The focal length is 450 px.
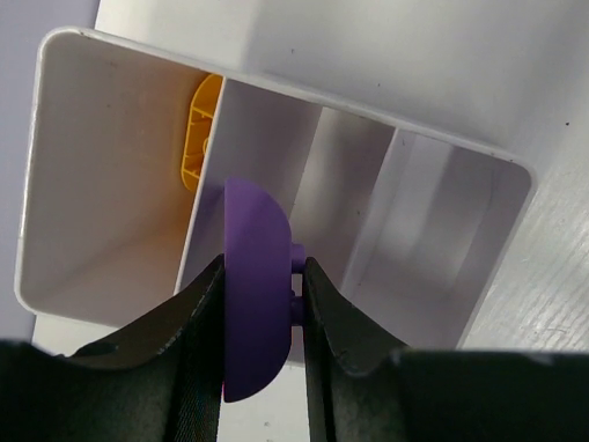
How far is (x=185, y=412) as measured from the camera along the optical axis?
0.095 m

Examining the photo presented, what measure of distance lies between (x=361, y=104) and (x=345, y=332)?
6.60 inches

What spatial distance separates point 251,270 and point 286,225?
17 millimetres

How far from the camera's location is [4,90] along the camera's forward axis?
0.288 m

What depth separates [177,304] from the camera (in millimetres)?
101

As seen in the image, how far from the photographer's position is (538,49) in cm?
20.1

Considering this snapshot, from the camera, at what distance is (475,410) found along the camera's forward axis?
0.105 feet

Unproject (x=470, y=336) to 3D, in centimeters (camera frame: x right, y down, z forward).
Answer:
(9.3, 6.1, 24.1)

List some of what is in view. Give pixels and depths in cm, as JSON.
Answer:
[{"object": "orange lego", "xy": [197, 133], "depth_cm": 20.4}, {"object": "tray", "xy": [91, 162], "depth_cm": 15.9}, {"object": "purple disc", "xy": [255, 301], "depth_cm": 13.0}]

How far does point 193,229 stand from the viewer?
14.9 centimetres

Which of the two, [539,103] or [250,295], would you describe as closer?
[250,295]

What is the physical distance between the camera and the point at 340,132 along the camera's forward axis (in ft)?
0.773

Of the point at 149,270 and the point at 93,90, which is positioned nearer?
the point at 93,90

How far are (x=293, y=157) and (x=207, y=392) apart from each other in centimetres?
13.4

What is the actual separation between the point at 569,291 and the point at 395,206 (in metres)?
0.092

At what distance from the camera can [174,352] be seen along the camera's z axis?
0.272 ft

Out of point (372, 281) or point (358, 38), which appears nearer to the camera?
point (358, 38)

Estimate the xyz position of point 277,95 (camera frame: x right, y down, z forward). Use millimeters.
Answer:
(-7, -48, 171)
